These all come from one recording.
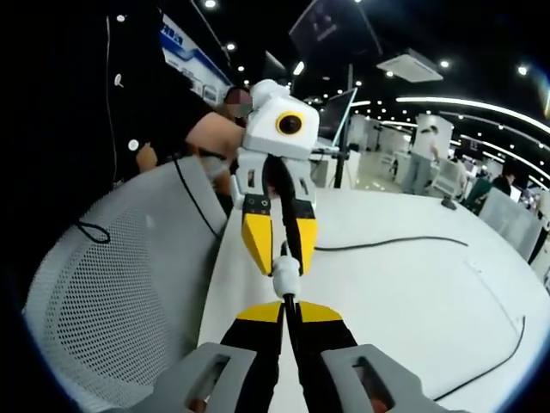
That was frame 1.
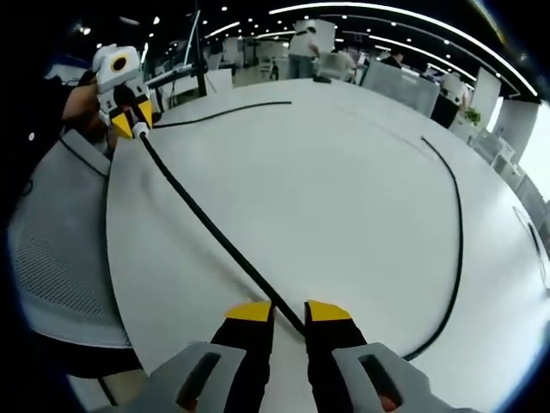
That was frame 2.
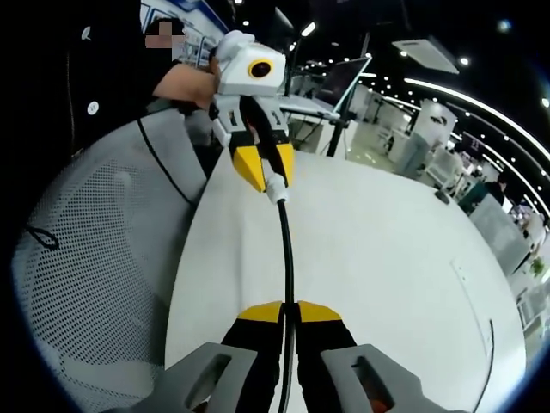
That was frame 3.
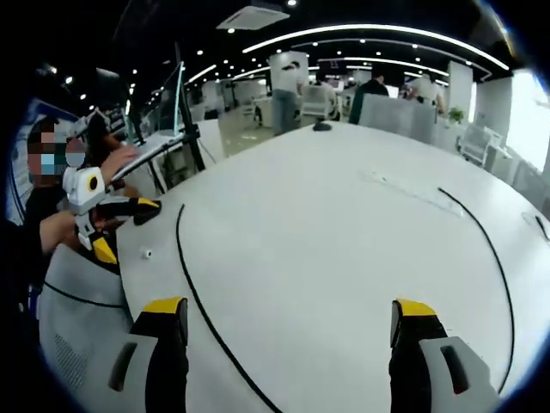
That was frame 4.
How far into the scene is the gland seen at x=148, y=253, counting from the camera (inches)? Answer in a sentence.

The distance between the lens and the gland seen at x=148, y=253 is 11.8 inches.

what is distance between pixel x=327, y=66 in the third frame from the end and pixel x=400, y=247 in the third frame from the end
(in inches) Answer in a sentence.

The vector from pixel x=327, y=66 in the third frame from the end to pixel x=400, y=247 in the third frame from the end has a length of 134.0 inches.

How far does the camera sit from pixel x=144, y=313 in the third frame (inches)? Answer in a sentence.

Looking through the camera, pixel x=144, y=313 in the third frame is about 5.5 inches away.

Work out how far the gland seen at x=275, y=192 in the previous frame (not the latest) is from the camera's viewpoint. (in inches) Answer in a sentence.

The distance between the camera and the gland seen at x=275, y=192 in the previous frame (not the latest) comes out to 6.5 inches.

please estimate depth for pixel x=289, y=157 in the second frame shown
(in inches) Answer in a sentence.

From the lens, pixel x=289, y=157 in the second frame shown is about 10.3 inches away.

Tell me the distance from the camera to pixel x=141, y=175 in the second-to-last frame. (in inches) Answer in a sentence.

Relative to the camera, pixel x=141, y=175 in the second-to-last frame sits at a depth of 7.5 inches.

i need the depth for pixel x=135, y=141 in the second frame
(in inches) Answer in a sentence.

Pixel x=135, y=141 in the second frame is at a depth of 13.6 inches.

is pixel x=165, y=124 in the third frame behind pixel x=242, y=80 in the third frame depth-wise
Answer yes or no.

Yes.

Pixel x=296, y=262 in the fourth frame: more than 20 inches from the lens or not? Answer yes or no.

No.

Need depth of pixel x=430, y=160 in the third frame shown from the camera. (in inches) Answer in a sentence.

The distance between the camera and pixel x=430, y=160 in the third frame shown comes out to 88.8 inches.

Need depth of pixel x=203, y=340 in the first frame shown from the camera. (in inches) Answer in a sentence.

The scene depth at pixel x=203, y=340 in the first frame shown is 6.4 inches.

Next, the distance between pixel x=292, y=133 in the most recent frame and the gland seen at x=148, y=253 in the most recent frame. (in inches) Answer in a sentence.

The distance of pixel x=292, y=133 in the most recent frame from the gland seen at x=148, y=253 in the most recent frame is about 29.4 inches.

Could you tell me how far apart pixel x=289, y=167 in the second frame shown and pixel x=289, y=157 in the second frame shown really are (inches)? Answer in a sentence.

The segment joining pixel x=289, y=167 in the second frame shown and pixel x=289, y=157 in the second frame shown has a length of 0.9 inches.

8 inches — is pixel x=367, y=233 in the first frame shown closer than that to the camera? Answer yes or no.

No.

